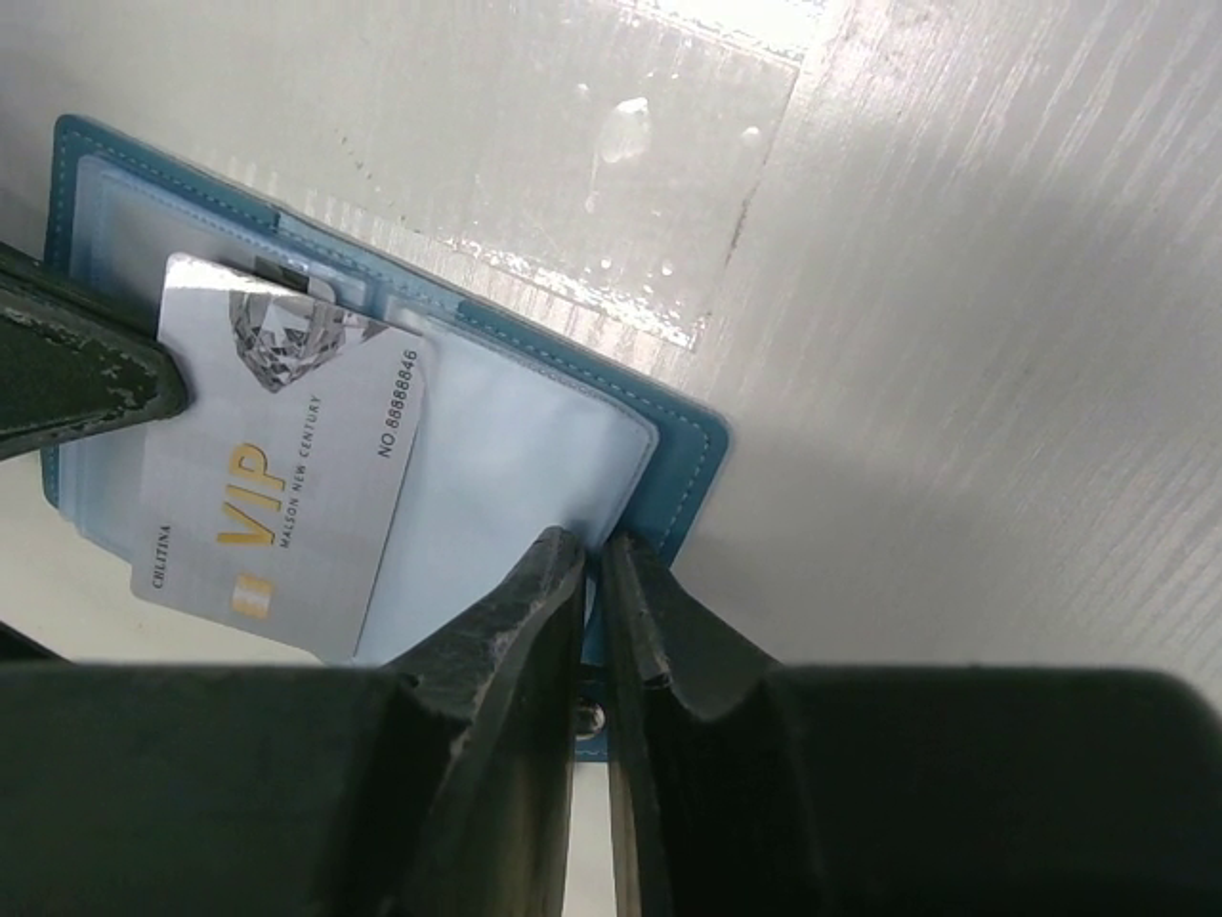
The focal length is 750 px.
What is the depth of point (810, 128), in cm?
12.0
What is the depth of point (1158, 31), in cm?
10.5
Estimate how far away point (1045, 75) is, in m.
0.109
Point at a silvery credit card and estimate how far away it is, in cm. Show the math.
Position in the image: (270, 486)
Edges: (145, 428), (396, 496)
Size in the image = √((396 - 145)² + (496 - 428)²) = 260 px
True size ≈ 5.8 cm
Depth = focal length · true size / size in the image = 750 · 5.8 / 260 = 16.7 cm
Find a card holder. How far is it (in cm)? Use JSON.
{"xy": [541, 434], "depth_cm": 14.6}
